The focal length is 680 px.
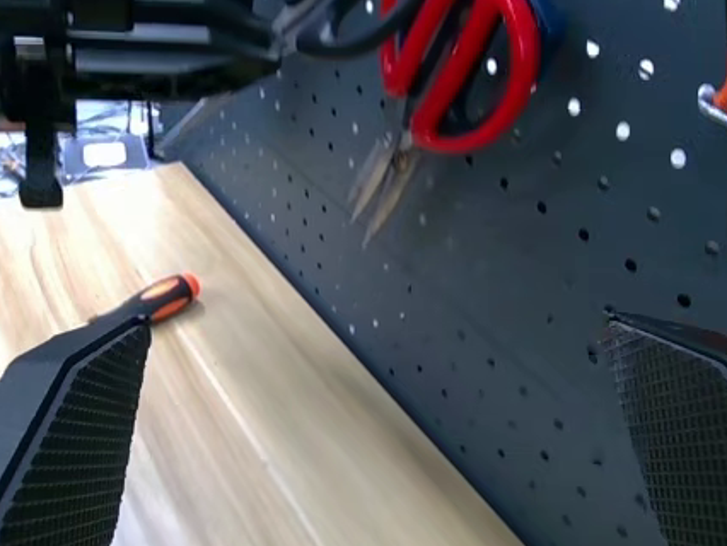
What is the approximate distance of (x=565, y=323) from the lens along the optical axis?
30.4 centimetres

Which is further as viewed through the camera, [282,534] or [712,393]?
[282,534]

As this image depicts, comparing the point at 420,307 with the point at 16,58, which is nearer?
the point at 16,58

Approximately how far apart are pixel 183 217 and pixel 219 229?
0.04 meters

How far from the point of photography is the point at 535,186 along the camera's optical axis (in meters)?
0.29

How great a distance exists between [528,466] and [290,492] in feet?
0.43

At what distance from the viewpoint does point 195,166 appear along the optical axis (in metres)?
0.65

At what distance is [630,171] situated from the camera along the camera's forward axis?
24.8 cm

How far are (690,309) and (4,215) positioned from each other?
0.54 m

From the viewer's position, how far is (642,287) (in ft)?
0.86

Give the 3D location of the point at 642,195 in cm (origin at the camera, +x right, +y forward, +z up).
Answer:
(9.9, 24.8, 2.8)

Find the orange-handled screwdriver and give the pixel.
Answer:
(137,302)

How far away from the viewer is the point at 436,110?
287mm

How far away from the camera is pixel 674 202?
23.9 centimetres

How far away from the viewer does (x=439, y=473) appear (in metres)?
0.41

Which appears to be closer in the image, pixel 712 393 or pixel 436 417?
pixel 712 393

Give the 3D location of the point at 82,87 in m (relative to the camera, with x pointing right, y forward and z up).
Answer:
(-0.100, 0.232, 0.066)

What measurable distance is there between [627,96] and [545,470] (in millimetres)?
196
